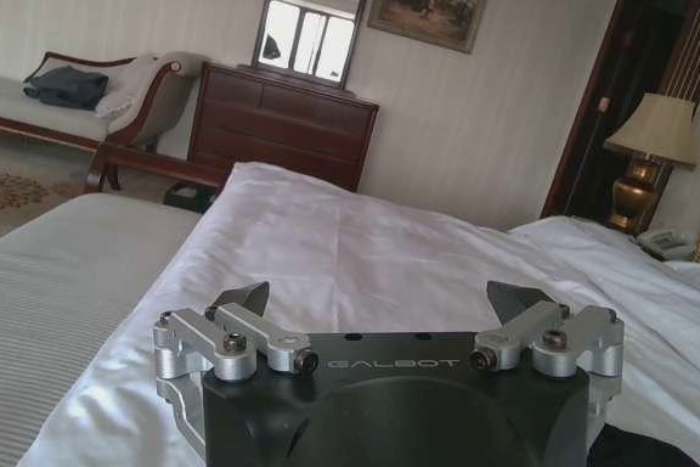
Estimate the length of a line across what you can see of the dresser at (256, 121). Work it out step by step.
Actual span ≈ 114.3 cm
Endpoints: (195, 111), (369, 140)
Apparent span = √((369 − 195)² + (140 − 111)²) = 176 px
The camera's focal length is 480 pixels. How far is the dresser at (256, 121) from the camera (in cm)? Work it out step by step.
Distance from the camera = focal length × actual span / apparent span = 480 × 114.3 / 176 = 311.7 cm
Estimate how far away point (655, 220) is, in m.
2.636
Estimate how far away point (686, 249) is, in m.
2.161
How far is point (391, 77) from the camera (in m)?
3.579
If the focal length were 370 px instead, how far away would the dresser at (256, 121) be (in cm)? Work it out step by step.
Distance from the camera = focal length × actual span / apparent span = 370 × 114.3 / 176 = 240.3 cm
